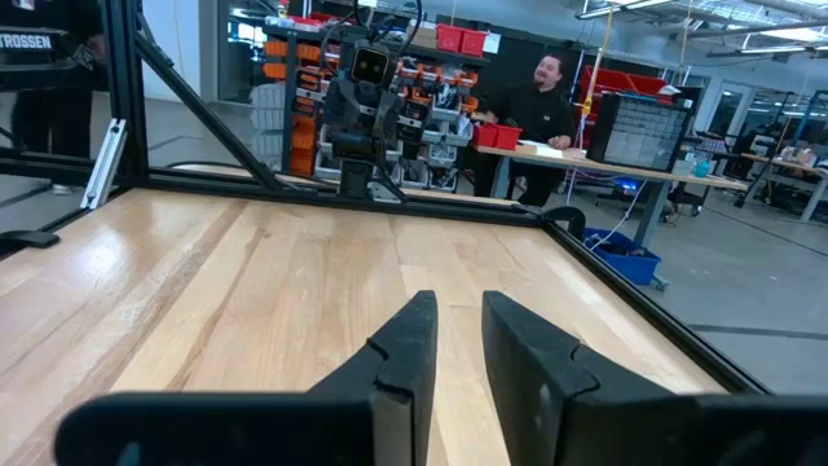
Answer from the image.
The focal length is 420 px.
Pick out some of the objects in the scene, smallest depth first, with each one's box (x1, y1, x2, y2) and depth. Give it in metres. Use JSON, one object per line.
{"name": "wooden workbench", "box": [0, 190, 722, 466], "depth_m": 0.414}
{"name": "red plastic bin", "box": [437, 25, 464, 53], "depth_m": 2.074}
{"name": "red plastic bin", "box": [461, 30, 488, 57], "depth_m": 2.094}
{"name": "orange storage bin", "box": [418, 63, 442, 82], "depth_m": 2.141}
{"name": "orange storage bin", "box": [454, 71, 479, 88], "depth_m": 2.177}
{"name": "red plastic bin", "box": [472, 123, 498, 146], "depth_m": 2.268}
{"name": "red plastic bin", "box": [494, 126, 523, 150], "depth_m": 2.277}
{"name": "wooden workbench", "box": [474, 146, 748, 192], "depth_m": 2.422}
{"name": "orange storage bin", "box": [290, 149, 314, 176], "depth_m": 2.486}
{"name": "blue plastic bin", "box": [585, 228, 661, 286], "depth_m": 2.671}

